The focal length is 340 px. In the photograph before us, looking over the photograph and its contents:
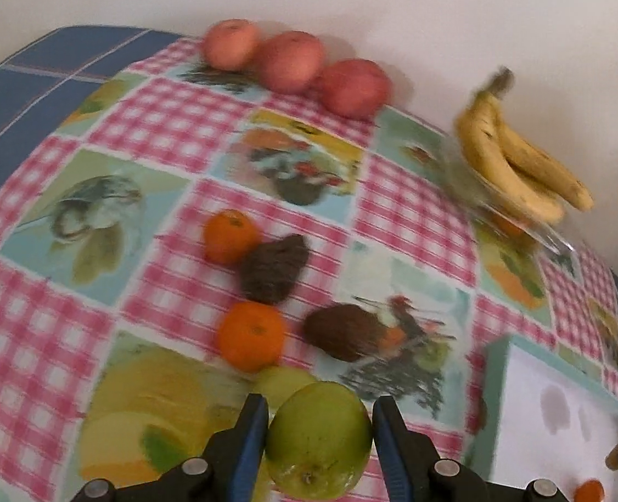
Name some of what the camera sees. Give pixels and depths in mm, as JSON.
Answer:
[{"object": "checked tabletop", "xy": [37, 323], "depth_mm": 155}, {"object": "smooth green apple", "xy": [319, 441], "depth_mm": 87}]

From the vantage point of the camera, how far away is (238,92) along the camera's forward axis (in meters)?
0.332

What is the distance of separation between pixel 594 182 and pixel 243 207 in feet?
1.673

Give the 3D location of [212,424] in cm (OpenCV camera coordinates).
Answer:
(-5.4, 9.3, 16.1)

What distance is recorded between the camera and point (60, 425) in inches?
5.14

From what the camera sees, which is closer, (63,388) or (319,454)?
(319,454)

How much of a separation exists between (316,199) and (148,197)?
0.426ft

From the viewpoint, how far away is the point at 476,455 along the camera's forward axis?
18.1 centimetres

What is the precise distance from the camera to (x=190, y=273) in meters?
0.207

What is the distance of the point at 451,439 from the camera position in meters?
0.194

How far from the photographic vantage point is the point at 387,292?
0.800 feet

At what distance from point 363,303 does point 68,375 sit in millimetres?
199

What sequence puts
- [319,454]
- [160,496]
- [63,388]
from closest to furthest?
[160,496]
[319,454]
[63,388]

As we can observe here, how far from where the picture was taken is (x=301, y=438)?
0.088 m

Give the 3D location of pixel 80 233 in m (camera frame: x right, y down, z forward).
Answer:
(-0.158, -0.019, 0.196)

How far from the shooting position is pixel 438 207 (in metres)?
0.319

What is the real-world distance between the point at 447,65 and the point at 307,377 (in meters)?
0.407

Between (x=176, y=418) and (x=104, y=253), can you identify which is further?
(x=104, y=253)
